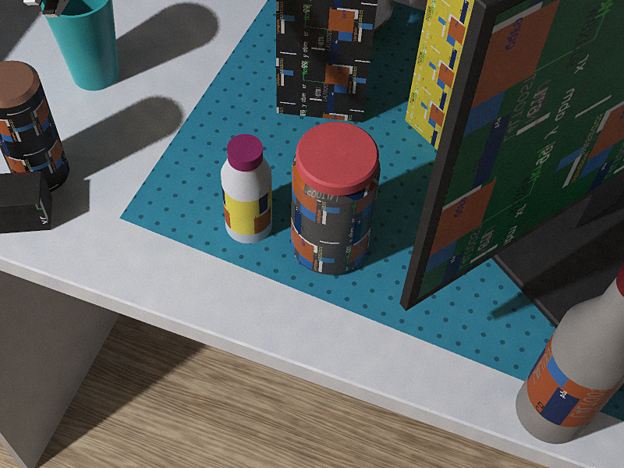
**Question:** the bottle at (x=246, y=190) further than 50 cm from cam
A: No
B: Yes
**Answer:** B

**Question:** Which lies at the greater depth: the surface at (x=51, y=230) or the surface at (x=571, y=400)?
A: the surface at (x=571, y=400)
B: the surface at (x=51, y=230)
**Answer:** B

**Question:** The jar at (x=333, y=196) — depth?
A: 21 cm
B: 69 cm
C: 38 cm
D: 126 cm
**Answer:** B

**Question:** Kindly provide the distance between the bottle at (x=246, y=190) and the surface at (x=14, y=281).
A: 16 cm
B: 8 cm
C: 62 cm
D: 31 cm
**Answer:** C

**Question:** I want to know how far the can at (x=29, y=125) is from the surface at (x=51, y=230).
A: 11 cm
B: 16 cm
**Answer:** A

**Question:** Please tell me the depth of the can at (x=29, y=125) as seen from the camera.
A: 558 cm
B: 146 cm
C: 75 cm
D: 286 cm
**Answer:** C

